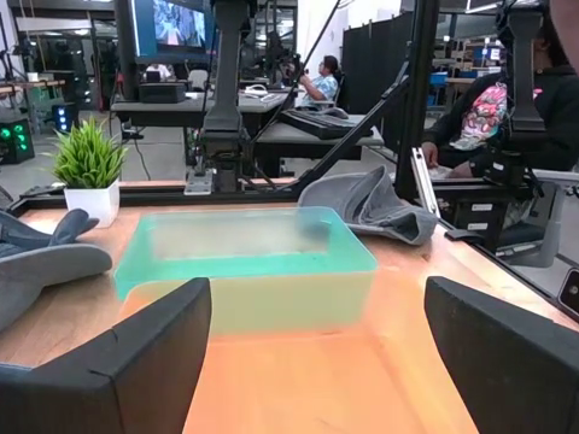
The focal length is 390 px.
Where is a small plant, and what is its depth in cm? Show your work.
Position in the image: (87, 158)
Opposite edges: (58, 132), (112, 183)
Size in pixels = √((112 − 58)² + (183 − 132)²) = 74 px
Physical size ≈ 10.9 cm
Depth = focal length × physical size ÷ size in pixels = 390 × 10.9 ÷ 74 = 57.4 cm
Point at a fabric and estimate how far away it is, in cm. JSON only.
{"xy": [358, 194], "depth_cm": 69.2}
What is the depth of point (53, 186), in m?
0.793
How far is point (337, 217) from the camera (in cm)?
49.7
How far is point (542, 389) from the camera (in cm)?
6.5
